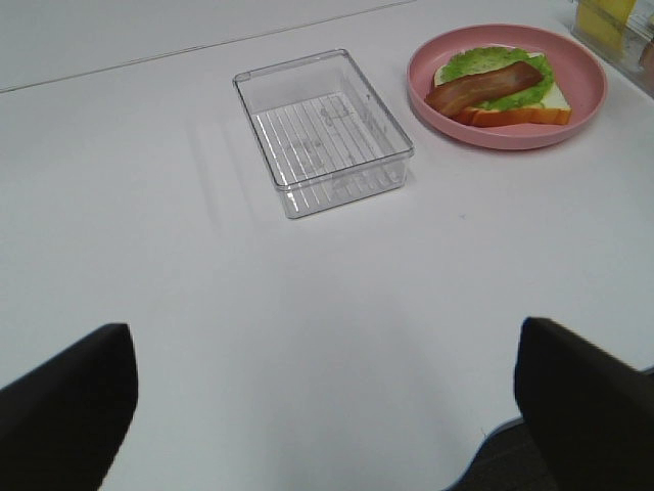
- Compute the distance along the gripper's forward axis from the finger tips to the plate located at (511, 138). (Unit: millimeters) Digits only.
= 391
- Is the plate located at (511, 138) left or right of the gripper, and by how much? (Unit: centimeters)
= 18.9 right
